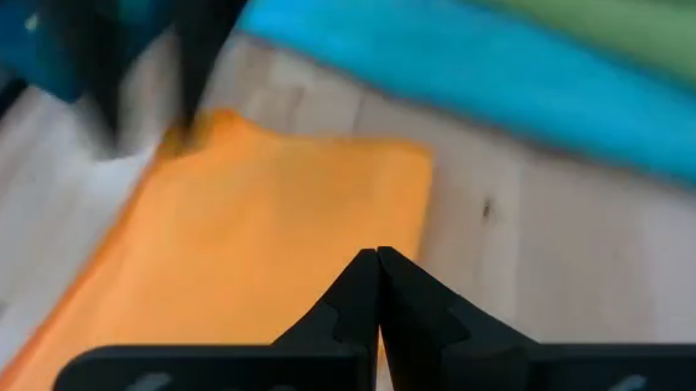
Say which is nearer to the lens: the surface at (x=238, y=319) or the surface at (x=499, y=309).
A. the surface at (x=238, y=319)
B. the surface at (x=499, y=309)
B
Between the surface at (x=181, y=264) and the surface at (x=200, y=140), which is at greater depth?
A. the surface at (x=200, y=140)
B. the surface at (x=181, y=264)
A
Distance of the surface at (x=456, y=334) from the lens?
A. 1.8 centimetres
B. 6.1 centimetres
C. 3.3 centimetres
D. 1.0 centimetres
B
